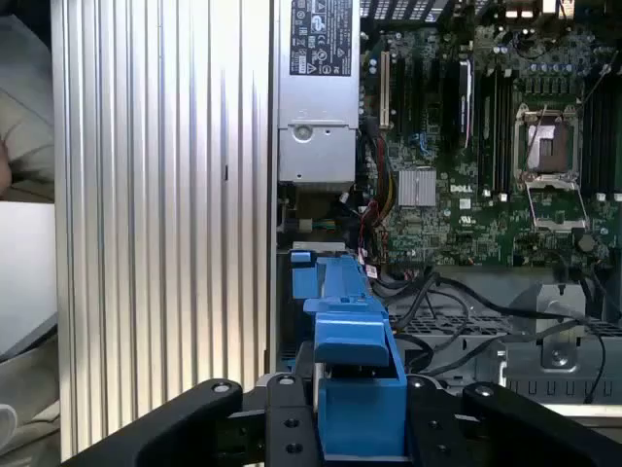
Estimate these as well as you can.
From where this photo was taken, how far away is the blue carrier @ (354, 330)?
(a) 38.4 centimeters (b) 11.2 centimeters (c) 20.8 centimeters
b

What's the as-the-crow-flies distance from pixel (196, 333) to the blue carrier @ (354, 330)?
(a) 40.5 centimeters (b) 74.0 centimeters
a

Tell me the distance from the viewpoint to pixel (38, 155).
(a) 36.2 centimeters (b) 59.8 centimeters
b

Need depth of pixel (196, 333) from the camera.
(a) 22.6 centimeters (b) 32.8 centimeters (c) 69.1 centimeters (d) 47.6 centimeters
d

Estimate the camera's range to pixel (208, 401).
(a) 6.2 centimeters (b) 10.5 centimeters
b

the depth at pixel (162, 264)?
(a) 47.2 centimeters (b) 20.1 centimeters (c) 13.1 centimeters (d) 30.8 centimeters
a

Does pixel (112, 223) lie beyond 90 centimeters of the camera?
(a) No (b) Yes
a

